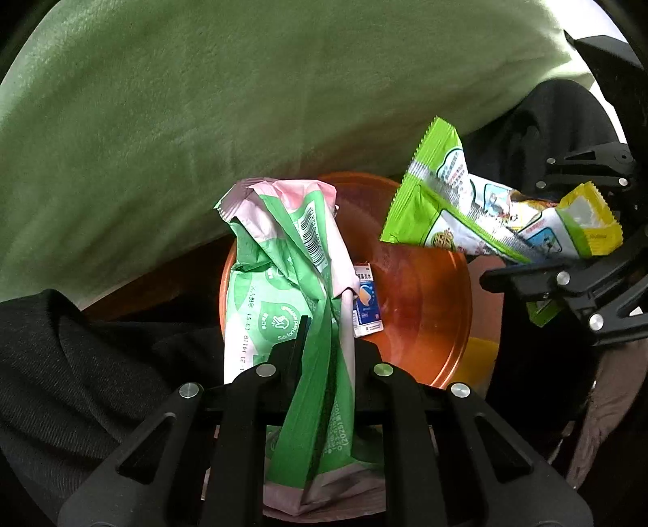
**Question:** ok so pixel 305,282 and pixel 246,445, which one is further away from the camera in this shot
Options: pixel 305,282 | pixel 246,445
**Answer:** pixel 305,282

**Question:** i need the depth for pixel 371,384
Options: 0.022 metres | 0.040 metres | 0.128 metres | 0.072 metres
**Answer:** 0.072 metres

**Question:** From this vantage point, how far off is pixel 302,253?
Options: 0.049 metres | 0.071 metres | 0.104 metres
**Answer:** 0.104 metres

